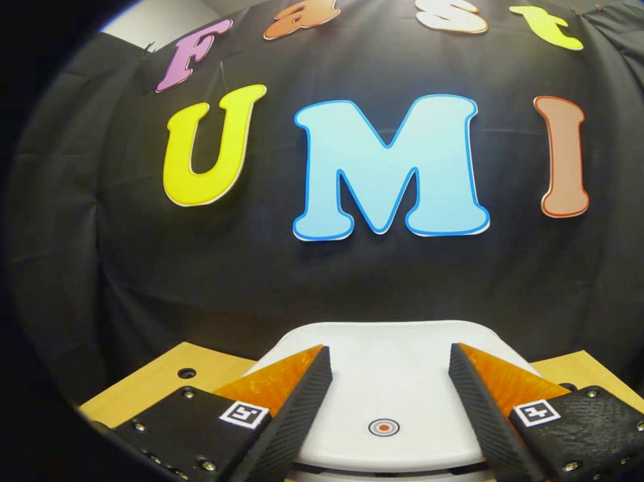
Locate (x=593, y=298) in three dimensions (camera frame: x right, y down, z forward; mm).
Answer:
(617, 166, 341)

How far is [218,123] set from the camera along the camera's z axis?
1.613 feet

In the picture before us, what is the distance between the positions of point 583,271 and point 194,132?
95.7cm

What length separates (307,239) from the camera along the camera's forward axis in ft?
1.48

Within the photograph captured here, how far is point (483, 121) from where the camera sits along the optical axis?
34.9cm

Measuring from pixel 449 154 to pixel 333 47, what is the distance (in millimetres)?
375

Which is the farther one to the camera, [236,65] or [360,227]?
[236,65]

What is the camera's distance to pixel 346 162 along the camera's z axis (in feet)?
1.35

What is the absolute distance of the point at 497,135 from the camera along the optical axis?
0.34 m

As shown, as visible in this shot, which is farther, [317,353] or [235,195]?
[235,195]

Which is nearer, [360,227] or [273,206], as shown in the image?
[360,227]

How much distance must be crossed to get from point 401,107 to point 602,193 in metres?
0.49

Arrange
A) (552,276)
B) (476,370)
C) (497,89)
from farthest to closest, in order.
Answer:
(552,276)
(497,89)
(476,370)

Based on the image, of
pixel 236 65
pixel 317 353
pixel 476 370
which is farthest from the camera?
pixel 236 65

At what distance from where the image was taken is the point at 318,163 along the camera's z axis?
0.43 m

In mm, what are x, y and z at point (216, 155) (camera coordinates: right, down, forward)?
(-233, -198, 495)

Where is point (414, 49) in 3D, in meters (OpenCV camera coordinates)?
(0.150, -0.444, 0.366)

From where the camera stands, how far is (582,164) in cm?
30.2

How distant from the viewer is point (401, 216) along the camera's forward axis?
400 millimetres

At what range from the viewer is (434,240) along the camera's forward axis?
0.40 m

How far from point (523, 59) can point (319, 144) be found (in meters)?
0.50

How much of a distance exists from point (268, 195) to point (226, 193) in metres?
0.10

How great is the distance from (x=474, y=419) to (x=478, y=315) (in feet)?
1.40
